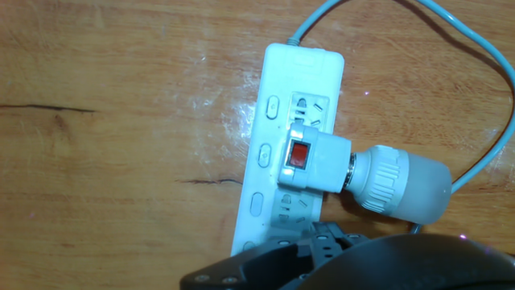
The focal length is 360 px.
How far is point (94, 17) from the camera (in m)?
0.355
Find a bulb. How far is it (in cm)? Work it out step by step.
Location: (397, 181)
Endpoints: (348, 170), (450, 197)
Size in the image = √((450 − 348)² + (197 − 170)²) = 106 px
Actual size ≈ 7.2 cm
Distance = focal length × actual size ÷ size in the image = 360 × 7.2 ÷ 106 = 24.5 cm
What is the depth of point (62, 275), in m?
0.341
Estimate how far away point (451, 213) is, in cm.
33.6
